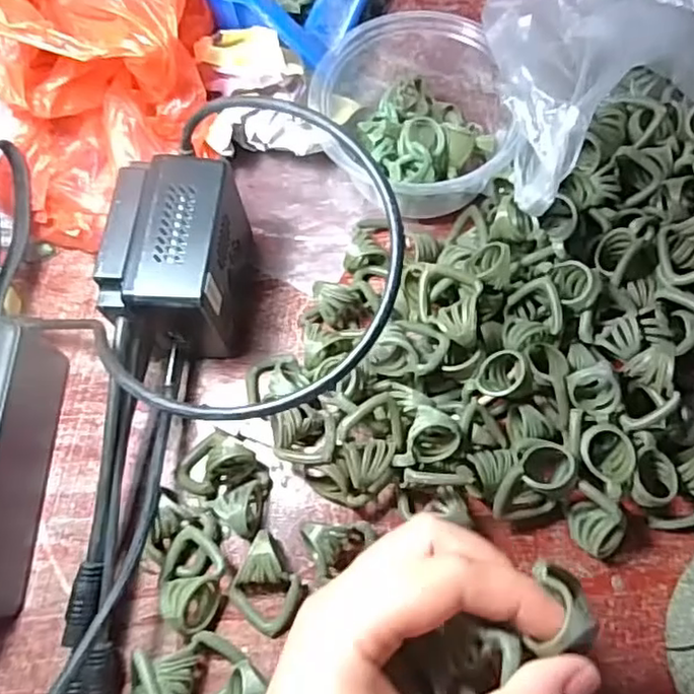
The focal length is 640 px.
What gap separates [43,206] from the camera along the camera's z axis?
1.196 ft

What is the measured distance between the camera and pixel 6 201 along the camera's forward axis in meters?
0.363

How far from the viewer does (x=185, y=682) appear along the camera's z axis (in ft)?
0.931

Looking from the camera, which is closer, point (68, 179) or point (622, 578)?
point (622, 578)

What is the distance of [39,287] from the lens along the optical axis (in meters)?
0.376

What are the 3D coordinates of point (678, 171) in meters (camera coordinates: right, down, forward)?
(0.176, -0.093, 0.320)

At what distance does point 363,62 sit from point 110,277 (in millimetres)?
184

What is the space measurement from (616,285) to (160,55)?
24.4cm

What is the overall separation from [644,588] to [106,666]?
24.3 centimetres

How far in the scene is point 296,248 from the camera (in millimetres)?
368

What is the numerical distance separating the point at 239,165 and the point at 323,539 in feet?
0.744

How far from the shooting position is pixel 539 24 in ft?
1.060

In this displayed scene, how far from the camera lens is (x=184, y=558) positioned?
314mm

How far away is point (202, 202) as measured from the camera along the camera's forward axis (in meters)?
0.295

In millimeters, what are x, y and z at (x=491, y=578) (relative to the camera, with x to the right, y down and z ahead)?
(48, 74, 207)

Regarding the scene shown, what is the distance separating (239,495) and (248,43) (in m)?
0.245

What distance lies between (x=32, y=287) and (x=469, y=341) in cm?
25.0

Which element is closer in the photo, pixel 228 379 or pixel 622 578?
pixel 622 578

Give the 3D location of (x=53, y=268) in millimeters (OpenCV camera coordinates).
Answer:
(-163, -46, 375)

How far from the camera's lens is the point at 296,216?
37.5 centimetres
